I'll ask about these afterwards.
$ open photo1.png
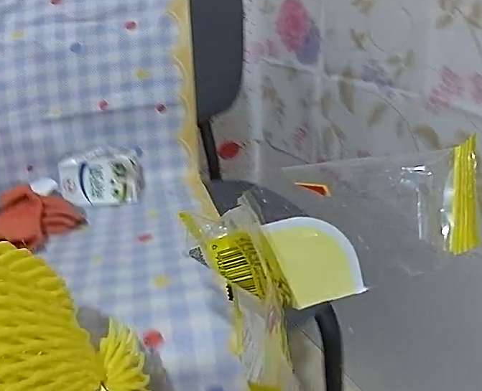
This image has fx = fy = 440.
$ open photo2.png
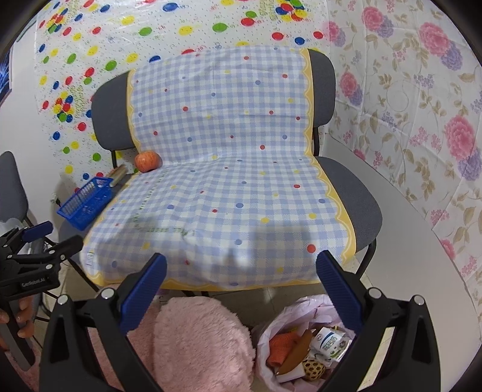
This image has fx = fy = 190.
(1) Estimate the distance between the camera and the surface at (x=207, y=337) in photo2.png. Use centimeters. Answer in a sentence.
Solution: In camera coordinates, the surface at (x=207, y=337) in photo2.png has a depth of 20.5 centimeters.
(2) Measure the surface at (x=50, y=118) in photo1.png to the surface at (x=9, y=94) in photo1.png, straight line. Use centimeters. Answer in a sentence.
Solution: In the real scene, the surface at (x=50, y=118) in photo1.png and the surface at (x=9, y=94) in photo1.png are separated by 7.4 centimeters, point to point.
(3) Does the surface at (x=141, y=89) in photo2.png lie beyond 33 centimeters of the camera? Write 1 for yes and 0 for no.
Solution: 1
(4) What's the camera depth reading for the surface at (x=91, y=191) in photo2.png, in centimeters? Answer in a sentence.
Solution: Seen from the camera, the surface at (x=91, y=191) in photo2.png lies at a depth of 42.6 centimeters.
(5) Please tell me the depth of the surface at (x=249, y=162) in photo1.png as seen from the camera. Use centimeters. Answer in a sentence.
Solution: The scene depth at the surface at (x=249, y=162) in photo1.png is 102.6 centimeters.
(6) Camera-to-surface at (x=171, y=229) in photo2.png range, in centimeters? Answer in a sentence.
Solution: As far as I can tell, the surface at (x=171, y=229) in photo2.png is 31.8 centimeters from the camera.
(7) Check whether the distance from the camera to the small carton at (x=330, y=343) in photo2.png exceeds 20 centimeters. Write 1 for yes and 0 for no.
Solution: 1
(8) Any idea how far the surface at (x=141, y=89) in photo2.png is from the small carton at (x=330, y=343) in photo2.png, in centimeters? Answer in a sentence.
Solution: The Euclidean distance from the surface at (x=141, y=89) in photo2.png to the small carton at (x=330, y=343) in photo2.png measures 91.0 centimeters.
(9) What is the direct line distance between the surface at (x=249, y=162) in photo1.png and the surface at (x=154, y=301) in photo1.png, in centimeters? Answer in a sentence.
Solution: Going straight from the surface at (x=249, y=162) in photo1.png to the surface at (x=154, y=301) in photo1.png covers 69.2 centimeters.
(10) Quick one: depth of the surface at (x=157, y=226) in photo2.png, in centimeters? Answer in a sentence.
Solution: The camera's distance to the surface at (x=157, y=226) in photo2.png comes out to 32.4 centimeters.
